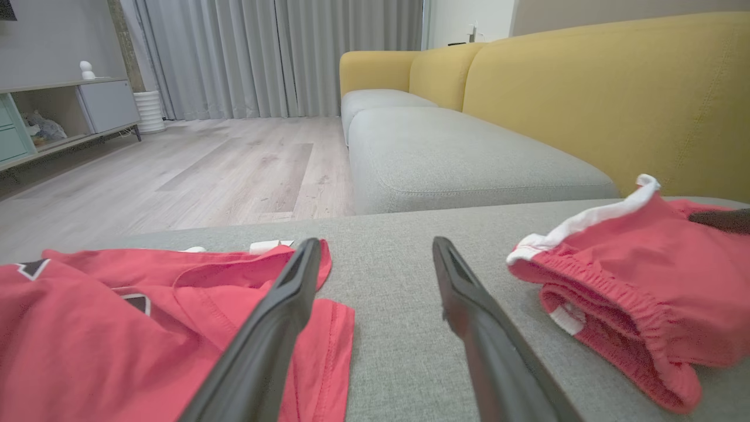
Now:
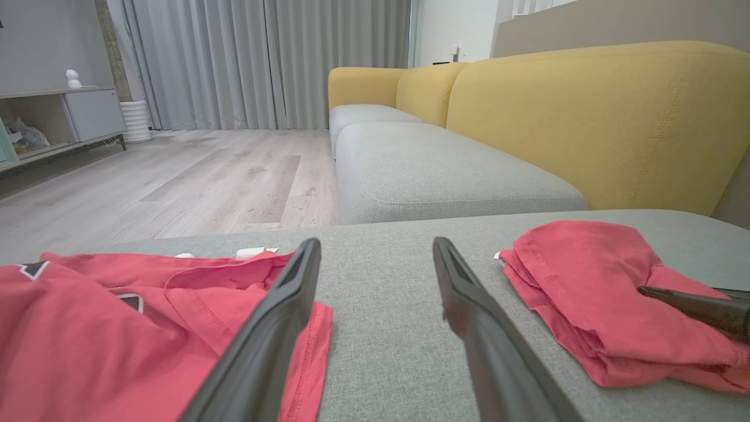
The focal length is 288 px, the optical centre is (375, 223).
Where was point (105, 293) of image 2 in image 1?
[109, 293]
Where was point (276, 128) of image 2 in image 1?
[288, 115]
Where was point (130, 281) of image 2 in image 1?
[136, 280]
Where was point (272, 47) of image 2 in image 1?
[282, 33]
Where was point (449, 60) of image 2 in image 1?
[465, 40]
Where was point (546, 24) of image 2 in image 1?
out of view
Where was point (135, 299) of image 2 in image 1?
[141, 299]
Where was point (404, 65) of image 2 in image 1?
[417, 48]
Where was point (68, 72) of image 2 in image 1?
[81, 64]
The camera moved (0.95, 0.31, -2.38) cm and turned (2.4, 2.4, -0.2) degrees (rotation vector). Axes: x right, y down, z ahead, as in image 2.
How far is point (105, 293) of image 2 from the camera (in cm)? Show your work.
In image 1: (109, 293)
Lens distortion: too large to triangulate
Depth by eye ≈ 18.8 cm
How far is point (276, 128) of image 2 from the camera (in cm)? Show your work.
In image 1: (288, 115)
Lens distortion: small
Corrected for the turn = (288, 115) rotated by (-2.4, -2.4, 0.2) degrees = (276, 127)
Disparity in y = 127 − 128 = -1 px, too small to triangulate
Depth by eye ≈ 336.9 cm
